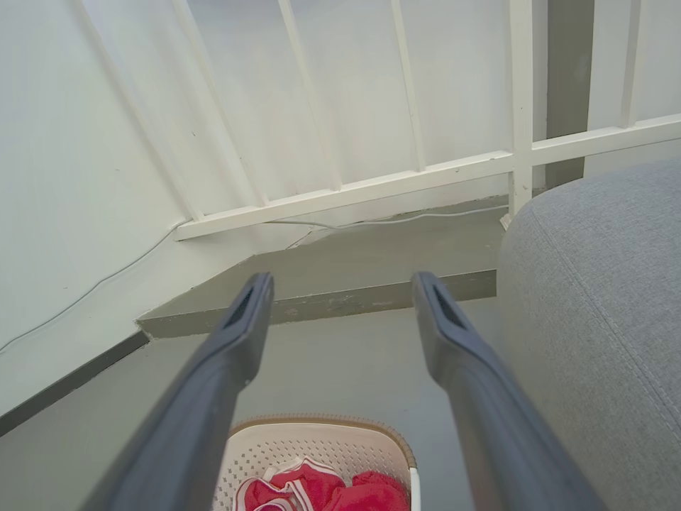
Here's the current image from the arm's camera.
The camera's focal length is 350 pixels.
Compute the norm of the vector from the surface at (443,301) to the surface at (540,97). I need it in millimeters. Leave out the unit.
980
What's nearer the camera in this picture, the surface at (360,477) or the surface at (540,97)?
surface at (360,477)
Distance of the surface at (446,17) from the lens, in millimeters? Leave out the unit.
730
